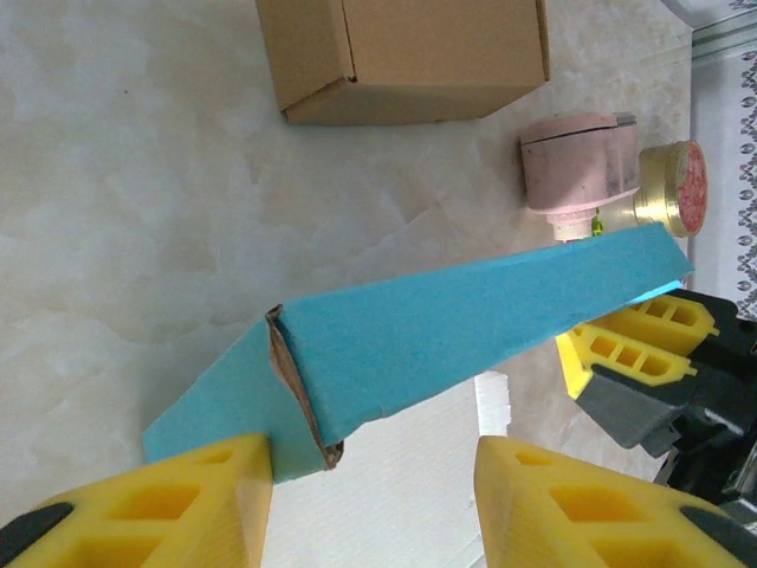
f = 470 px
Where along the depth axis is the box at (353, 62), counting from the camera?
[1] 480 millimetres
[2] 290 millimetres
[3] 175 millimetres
[3]
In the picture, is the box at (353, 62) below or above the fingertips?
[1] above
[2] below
[1]
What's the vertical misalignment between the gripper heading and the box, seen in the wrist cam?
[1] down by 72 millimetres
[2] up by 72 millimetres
[2]
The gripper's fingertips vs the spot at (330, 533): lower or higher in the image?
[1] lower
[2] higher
[2]
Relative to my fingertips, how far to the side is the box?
left by 8 millimetres
